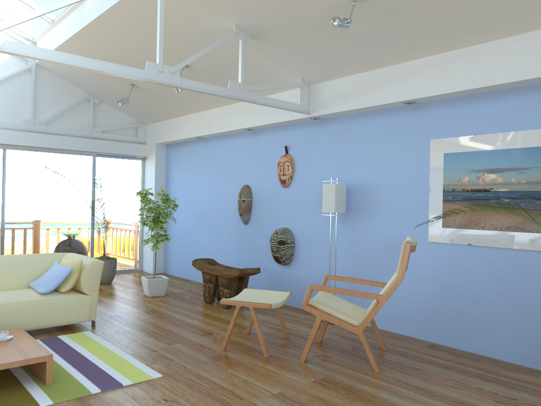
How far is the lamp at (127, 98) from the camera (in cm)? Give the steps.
Edge pixels: (134, 84), (119, 105)
Physical size ≈ 37.5 cm
Apparent size = √((134 - 119)² + (105 - 84)²) = 26 px
Focal length ≈ 470 px
Distance from the camera = focal length · physical size / apparent size = 470 · 37.5 / 26 = 677.9 cm
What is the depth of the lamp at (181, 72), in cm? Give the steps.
Edge pixels: (185, 65), (178, 93)
Physical size ≈ 34.0 cm
Apparent size = √((185 - 178)² + (93 - 65)²) = 29 px
Distance from the camera = focal length · physical size / apparent size = 470 · 34.0 / 29 = 551.0 cm
